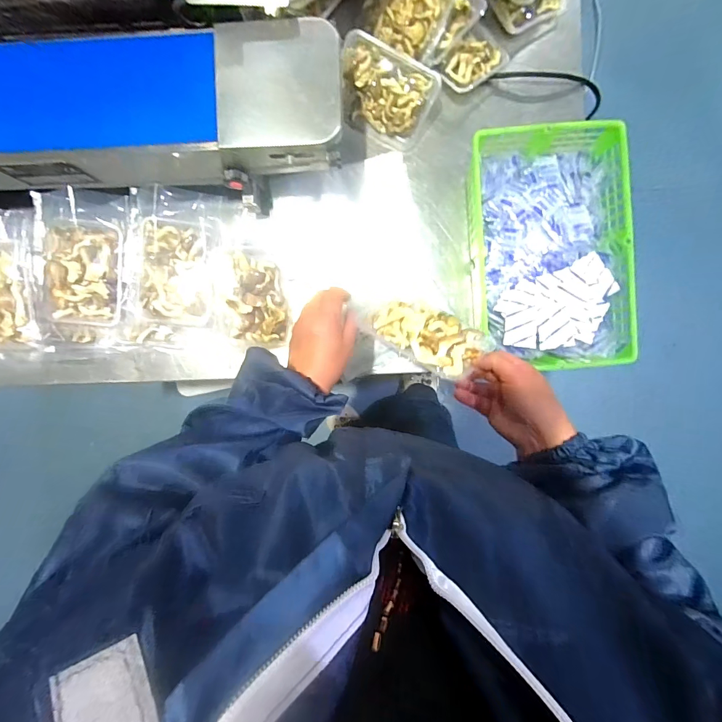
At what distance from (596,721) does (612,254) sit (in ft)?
1.897

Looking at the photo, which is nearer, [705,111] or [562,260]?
[562,260]

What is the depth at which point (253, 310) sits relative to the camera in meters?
0.605

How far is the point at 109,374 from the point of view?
2.212 feet

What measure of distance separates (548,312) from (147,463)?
1.749 feet

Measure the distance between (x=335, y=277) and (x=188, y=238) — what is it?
9.73 inches

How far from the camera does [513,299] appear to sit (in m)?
0.577

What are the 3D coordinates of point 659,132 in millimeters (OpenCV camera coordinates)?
(1325, -1016, 1707)

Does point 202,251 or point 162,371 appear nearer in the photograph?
point 202,251

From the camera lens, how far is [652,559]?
328 mm

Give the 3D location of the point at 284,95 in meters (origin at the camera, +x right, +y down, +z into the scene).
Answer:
(-0.096, -0.333, 0.481)

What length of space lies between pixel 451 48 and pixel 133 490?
74.0cm

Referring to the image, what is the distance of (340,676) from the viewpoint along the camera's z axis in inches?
5.83

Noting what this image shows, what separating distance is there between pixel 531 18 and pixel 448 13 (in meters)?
0.184

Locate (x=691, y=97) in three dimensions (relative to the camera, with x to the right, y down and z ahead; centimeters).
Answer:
(136.3, -108.9, 158.6)

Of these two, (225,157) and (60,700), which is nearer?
(60,700)

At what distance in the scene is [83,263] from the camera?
1.957 feet

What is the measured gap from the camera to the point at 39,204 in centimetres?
60.6

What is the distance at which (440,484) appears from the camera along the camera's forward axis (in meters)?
0.262

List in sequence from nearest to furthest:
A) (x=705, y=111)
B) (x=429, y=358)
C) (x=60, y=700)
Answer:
1. (x=60, y=700)
2. (x=429, y=358)
3. (x=705, y=111)

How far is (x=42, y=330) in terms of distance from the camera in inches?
23.10

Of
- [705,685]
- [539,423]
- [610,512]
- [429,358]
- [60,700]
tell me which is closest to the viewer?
[60,700]

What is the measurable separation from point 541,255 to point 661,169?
174.6 cm
